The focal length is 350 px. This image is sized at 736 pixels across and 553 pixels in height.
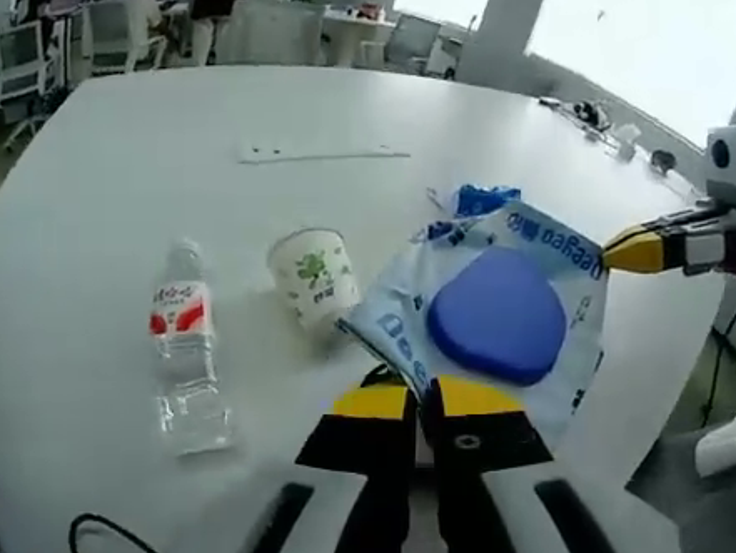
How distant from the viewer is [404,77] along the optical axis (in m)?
1.044

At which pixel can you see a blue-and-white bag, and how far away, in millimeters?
[489, 311], 165 millimeters

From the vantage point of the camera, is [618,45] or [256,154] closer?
[256,154]

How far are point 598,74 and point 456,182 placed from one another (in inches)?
90.69

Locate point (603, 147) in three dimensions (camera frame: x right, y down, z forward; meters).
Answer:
(0.876, -0.464, 1.040)

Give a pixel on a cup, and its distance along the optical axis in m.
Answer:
(312, 278), 0.273 m

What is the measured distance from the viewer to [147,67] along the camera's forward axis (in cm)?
179.2

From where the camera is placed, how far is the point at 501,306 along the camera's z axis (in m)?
0.170

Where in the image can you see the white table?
(97, 177)

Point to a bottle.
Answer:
(184, 344)

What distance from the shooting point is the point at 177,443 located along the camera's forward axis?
207 millimetres

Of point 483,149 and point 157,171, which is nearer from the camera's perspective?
point 157,171

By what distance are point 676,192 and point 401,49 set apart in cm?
259.3

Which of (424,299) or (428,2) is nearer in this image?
(424,299)

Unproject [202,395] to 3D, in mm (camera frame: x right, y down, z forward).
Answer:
(-116, 85, 217)

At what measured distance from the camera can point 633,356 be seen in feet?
1.075

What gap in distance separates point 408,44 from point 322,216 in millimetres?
2942

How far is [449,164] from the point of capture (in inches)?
23.53

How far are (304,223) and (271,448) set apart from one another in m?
0.257

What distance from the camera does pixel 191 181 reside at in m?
0.420

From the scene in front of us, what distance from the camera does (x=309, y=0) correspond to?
267.8 centimetres
